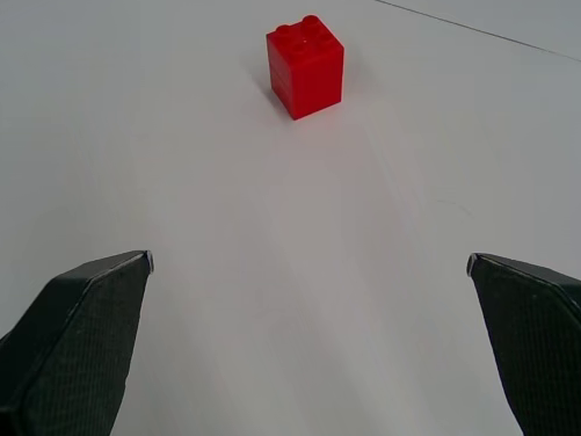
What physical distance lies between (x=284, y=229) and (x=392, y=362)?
0.271ft

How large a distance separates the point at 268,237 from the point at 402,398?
9.7cm

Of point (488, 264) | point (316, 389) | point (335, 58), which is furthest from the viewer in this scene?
point (335, 58)

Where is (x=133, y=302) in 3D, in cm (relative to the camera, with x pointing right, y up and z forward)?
(-3.1, -1.7, 8.9)

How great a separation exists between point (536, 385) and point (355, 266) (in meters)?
0.143

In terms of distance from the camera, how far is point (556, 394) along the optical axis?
69mm

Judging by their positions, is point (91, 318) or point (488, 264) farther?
point (488, 264)

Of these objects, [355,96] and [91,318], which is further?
[355,96]

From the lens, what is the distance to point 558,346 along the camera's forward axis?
0.069m

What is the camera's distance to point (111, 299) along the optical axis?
7.8 centimetres

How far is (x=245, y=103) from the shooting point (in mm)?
284

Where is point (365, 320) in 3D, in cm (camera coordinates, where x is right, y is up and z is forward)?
(3.3, -4.6, 20.1)

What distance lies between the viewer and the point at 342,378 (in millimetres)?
190

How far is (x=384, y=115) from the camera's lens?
0.889ft

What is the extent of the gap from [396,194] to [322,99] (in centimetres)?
7.3

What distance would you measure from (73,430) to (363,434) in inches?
5.63

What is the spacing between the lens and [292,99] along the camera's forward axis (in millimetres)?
260

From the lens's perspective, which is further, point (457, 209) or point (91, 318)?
point (457, 209)

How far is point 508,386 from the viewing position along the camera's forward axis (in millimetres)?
83

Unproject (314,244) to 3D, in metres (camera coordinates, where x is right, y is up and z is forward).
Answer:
(0.012, -0.013, 0.225)

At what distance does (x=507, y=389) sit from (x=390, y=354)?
112mm

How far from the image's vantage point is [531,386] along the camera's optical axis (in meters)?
0.075

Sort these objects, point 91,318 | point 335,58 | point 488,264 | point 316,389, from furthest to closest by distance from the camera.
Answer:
point 335,58 → point 316,389 → point 488,264 → point 91,318
